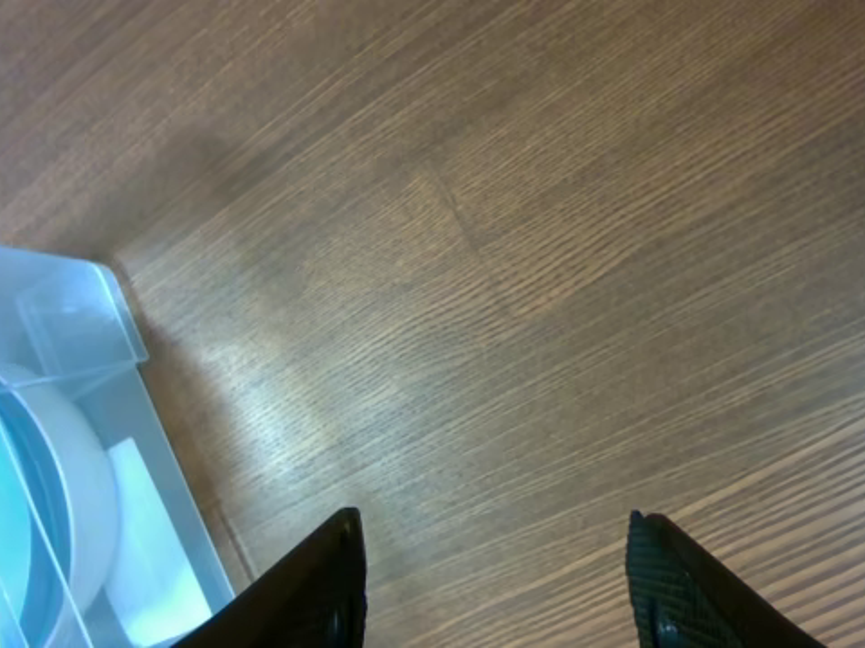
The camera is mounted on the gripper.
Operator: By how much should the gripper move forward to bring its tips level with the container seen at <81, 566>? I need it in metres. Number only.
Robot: 0.15
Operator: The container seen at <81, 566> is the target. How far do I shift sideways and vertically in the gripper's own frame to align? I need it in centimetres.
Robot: 23 to the left and 17 down
